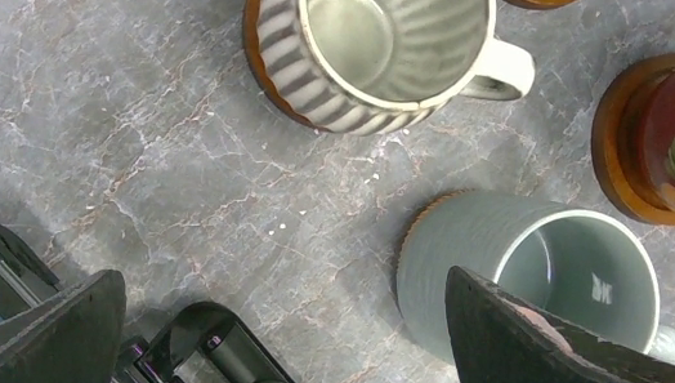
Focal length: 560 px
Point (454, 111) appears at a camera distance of 337 mm.
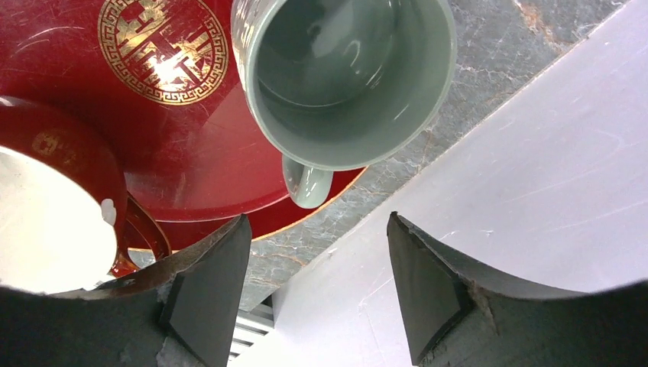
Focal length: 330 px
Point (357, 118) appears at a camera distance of 199 mm.
